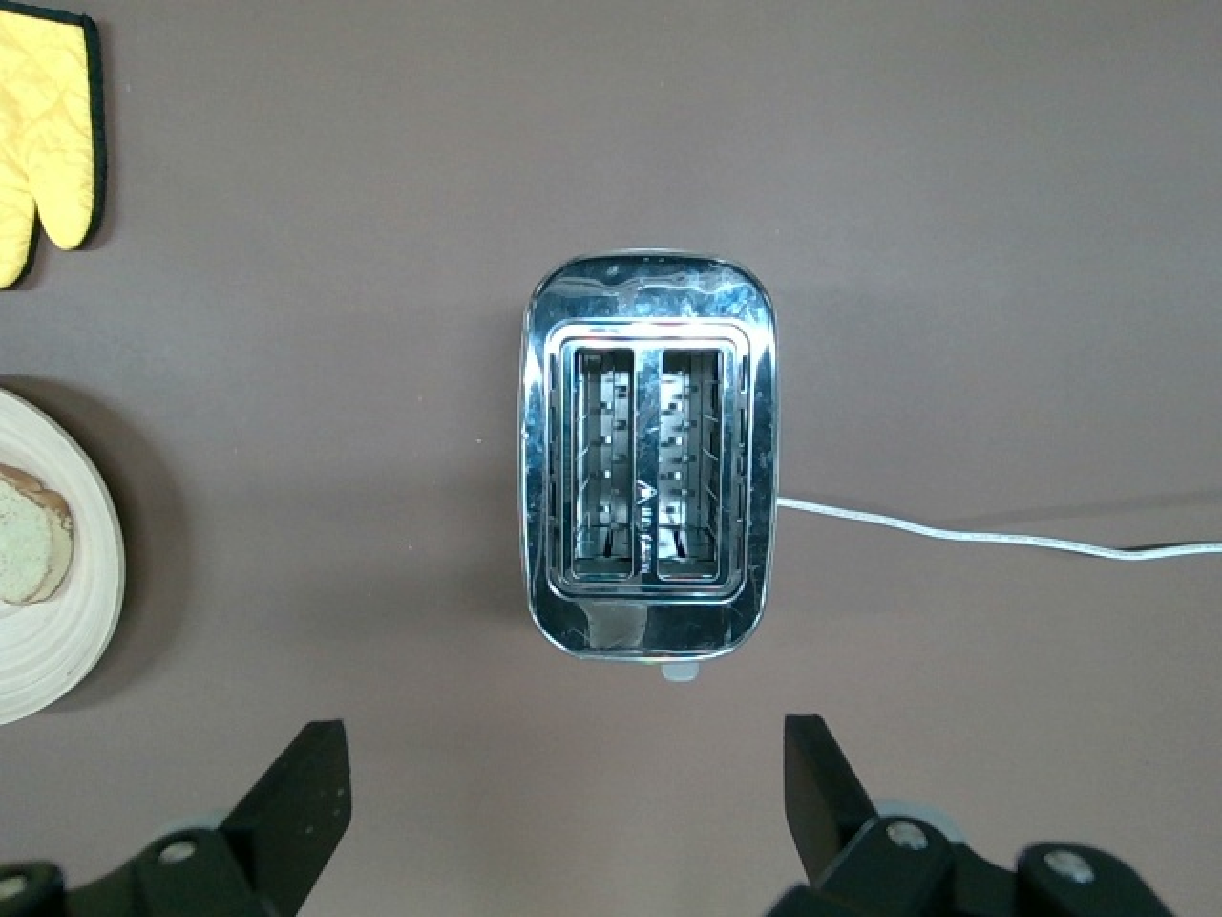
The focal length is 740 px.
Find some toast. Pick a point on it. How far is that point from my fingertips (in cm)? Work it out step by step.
Where the fingertips would meet: at (566, 730), depth ≈ 16.4 cm
Toast: at (29, 533), depth ≈ 61.4 cm
Forward = object depth − fingertip depth = 61.4 − 16.4 = 45.0 cm
Right of the fingertips ≈ -48.1 cm
Down from the fingertips ≈ 0.1 cm
Straight-line distance = √(forward² + right² + down²) = √(45.0² + (-48.1)² + 0.1²) = 65.9 cm
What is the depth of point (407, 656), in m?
0.650
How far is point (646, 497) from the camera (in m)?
0.446
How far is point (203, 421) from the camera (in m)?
0.631
